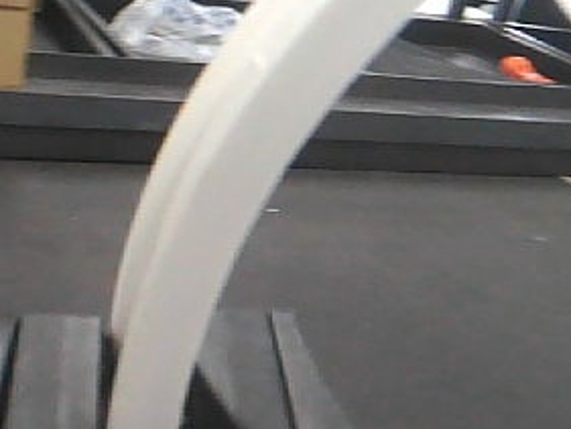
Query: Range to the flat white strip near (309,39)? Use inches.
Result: The flat white strip near (309,39) has a depth from the camera of 3.4 inches.
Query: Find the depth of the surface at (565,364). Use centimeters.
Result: Along the camera's viewing axis, the surface at (565,364) is 90.9 centimeters out.
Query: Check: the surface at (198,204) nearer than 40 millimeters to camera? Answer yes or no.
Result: no
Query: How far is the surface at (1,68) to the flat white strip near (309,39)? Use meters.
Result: The 3D distance between the surface at (1,68) and the flat white strip near (309,39) comes to 0.950 meters.
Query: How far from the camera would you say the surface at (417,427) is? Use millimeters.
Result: The camera sees the surface at (417,427) at a depth of 768 millimeters.
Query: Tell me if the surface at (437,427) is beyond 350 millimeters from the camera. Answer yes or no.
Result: yes
